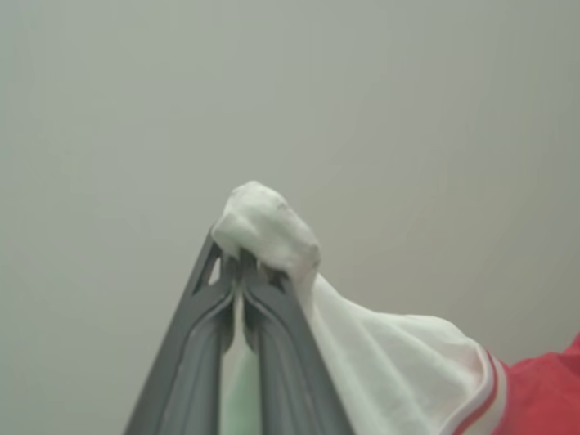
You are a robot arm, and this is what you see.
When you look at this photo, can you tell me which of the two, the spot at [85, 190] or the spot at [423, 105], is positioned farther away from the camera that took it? The spot at [423, 105].
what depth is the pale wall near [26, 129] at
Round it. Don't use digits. Sixteen inches.
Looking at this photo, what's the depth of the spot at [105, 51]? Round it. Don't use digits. Seventeen inches.
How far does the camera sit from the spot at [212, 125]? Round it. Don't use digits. Eighteen inches.
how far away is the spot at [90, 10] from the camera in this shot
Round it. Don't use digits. Seventeen inches.
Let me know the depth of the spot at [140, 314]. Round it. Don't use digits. Eighteen inches.
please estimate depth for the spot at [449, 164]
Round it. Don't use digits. Twenty-one inches.
